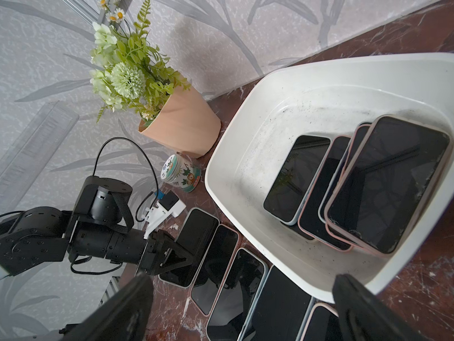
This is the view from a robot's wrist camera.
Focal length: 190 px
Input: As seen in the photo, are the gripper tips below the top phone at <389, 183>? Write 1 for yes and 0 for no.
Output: 1.
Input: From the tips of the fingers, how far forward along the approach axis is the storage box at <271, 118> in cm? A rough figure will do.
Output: 41 centimeters in the pointing direction.
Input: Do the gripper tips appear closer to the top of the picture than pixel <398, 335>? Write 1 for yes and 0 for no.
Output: 1.
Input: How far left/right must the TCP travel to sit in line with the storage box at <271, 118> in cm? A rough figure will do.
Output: Around 7 centimeters to the right.
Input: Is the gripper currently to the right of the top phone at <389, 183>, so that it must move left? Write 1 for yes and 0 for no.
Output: 0
